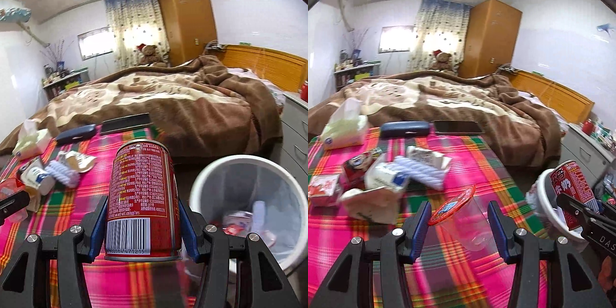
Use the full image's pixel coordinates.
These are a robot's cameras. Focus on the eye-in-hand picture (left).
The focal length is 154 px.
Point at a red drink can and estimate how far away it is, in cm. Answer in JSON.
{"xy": [143, 203], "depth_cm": 8.4}
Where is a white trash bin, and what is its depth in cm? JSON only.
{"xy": [250, 210], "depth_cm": 29.7}
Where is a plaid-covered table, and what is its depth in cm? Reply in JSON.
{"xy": [85, 195], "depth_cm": 27.0}
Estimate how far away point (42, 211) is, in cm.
25.3
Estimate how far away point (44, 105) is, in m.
1.963
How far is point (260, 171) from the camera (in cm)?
25.4
